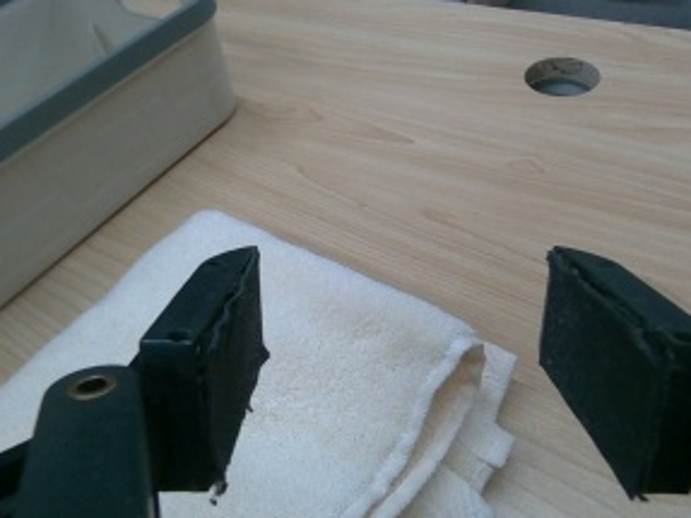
depth at the point at 263,246: 22.8 cm
the point at 145,307 camera range: 21.7 cm
distance the point at 451,191 to the point at 54,165: 21.8 cm
the point at 140,268 camera distance: 23.8 cm
the point at 569,95 z distance from camera: 34.0 cm
